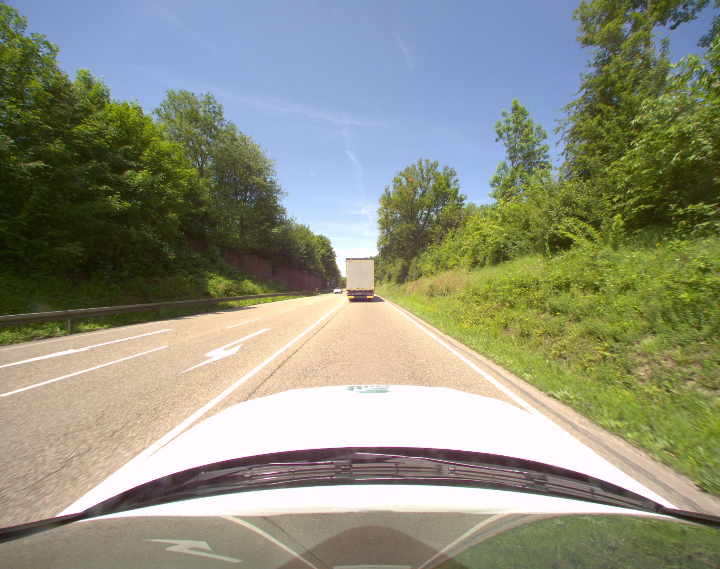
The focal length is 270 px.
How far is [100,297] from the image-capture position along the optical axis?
12.5m

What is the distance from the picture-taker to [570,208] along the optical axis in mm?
9726

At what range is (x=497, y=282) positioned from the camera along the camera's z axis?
10650 millimetres

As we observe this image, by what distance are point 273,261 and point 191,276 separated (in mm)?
20126

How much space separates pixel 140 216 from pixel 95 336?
801 cm

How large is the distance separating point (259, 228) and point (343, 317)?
28.0 meters

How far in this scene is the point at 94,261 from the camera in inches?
597

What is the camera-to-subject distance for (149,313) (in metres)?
13.1

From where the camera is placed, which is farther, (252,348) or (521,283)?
(521,283)

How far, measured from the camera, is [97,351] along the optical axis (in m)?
6.57

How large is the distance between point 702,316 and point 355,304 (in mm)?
18919

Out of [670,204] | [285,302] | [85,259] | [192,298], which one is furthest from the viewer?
[285,302]

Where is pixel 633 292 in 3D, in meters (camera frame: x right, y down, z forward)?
(5.12, 0.19, 5.14)

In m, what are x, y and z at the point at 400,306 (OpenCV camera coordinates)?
(2.51, 1.66, 18.85)

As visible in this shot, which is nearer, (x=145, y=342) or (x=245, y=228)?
(x=145, y=342)

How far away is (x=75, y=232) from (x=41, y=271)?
7.05ft

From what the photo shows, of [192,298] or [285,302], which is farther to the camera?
[285,302]

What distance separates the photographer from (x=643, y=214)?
25.2 ft

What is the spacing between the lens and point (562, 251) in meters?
9.38

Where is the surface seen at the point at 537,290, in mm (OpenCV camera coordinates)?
(5098, 219, 7986)

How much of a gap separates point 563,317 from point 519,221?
9095mm

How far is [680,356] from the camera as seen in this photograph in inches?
144

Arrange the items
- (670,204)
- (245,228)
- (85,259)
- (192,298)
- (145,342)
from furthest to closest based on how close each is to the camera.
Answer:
(245,228), (192,298), (85,259), (145,342), (670,204)
